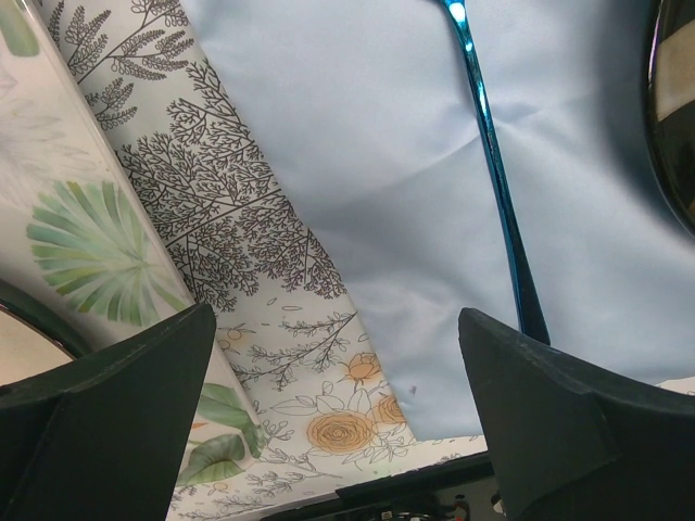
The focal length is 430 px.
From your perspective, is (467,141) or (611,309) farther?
(611,309)

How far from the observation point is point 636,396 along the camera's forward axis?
0.072 m

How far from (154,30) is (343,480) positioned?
265 millimetres

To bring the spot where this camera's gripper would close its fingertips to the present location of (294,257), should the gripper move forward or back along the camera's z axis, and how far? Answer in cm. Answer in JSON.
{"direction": "forward", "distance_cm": 3.4}

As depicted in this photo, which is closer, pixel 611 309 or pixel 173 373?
pixel 173 373

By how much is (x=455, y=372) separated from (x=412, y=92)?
0.456ft

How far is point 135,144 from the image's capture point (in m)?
0.156

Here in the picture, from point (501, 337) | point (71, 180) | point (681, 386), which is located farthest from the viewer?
point (681, 386)

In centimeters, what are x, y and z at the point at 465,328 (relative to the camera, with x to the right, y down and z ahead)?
(4.2, 2.1, 14.3)

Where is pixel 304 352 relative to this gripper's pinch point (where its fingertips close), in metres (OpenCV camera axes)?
(-0.016, 0.026, 0.064)

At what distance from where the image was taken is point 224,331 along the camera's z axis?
8.10 inches

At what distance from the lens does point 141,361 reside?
0.096 meters

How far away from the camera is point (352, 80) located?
0.143 metres

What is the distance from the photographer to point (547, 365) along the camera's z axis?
0.302ft

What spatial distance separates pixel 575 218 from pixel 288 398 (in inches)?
6.50

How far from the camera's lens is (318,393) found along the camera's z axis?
23.0cm

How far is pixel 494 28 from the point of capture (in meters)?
0.134

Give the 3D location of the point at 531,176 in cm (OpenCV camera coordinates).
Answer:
(7.3, -3.3, 16.0)

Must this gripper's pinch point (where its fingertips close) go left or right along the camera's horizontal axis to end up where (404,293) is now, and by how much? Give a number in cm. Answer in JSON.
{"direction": "right", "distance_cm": 3.1}

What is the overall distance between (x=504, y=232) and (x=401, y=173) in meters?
0.049

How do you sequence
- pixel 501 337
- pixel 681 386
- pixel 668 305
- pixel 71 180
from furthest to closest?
1. pixel 681 386
2. pixel 668 305
3. pixel 71 180
4. pixel 501 337

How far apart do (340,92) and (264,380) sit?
0.489 ft

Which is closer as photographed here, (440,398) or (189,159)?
(189,159)

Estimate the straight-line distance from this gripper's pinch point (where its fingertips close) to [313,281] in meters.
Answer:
0.043

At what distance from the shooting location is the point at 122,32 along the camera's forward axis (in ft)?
0.445

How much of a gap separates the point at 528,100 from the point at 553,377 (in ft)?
0.333

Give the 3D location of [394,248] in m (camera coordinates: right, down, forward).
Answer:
(0.023, -0.007, 0.178)
